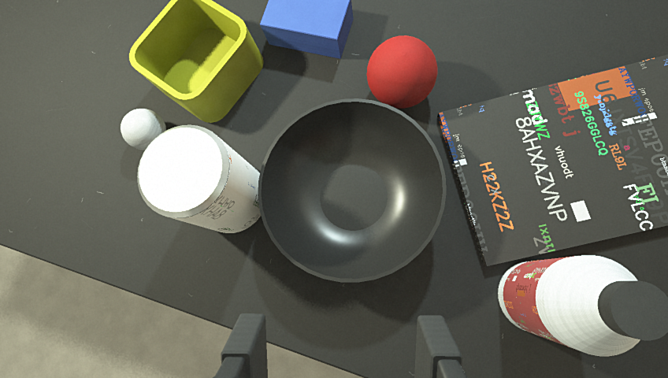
Query: how much do i slide the jaws over and up or down so they're lined up on the book at 564,161
Result: Move 206mm right and 25mm up to align with the book at 564,161.
Query: How far does the arm still need to advance before the fingertips are even with the ball at 402,72?
Result: About 246mm.
Query: Which direction and how far sideways to align the fingertips with the can at 199,180?
Result: 106mm left, approximately.
